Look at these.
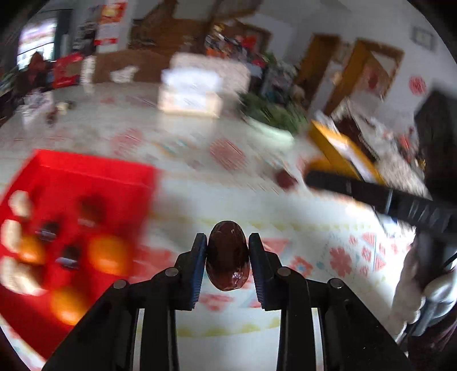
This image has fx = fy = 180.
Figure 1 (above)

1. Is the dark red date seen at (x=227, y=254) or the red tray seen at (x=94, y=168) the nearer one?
The dark red date.
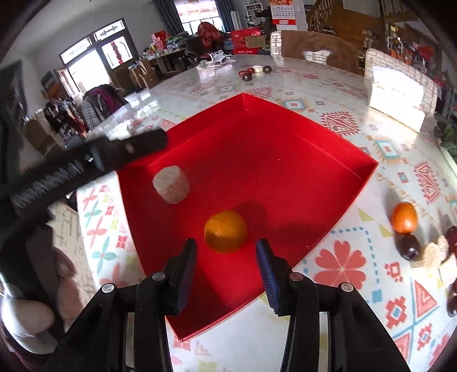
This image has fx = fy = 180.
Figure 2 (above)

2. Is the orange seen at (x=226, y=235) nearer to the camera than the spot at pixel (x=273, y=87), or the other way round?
The orange seen at (x=226, y=235).
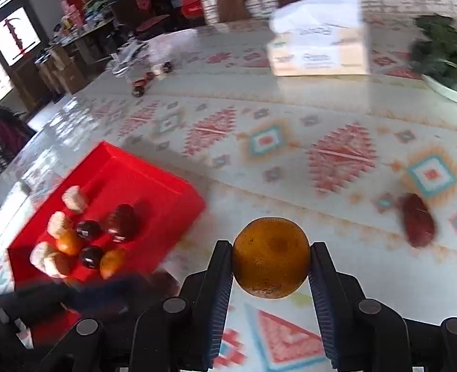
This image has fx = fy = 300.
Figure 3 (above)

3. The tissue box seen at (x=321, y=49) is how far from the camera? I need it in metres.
Roughly 0.348 m.
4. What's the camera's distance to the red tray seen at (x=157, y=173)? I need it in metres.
Roughly 0.322 m.
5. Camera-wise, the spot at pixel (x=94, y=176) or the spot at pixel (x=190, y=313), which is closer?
The spot at pixel (x=190, y=313).
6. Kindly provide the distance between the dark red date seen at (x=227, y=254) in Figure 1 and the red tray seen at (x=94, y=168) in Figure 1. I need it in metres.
Roughly 0.203 m.
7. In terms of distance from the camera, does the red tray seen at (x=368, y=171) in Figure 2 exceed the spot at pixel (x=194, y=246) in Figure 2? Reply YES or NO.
YES.
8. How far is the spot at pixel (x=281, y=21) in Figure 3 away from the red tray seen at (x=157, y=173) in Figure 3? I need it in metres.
Roughly 0.277 m.
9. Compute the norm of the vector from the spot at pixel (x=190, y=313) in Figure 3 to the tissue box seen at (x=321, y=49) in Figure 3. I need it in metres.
Roughly 0.371 m.
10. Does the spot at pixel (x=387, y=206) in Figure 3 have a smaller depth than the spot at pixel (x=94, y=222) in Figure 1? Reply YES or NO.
NO.
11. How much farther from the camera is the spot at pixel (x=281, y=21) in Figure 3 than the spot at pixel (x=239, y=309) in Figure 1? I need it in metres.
0.235 m.
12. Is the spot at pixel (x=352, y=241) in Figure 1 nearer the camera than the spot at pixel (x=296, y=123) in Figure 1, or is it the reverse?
The spot at pixel (x=352, y=241) in Figure 1.
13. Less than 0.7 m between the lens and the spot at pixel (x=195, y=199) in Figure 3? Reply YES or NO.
YES.
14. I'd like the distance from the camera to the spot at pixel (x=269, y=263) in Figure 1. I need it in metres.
Roughly 0.083 m.
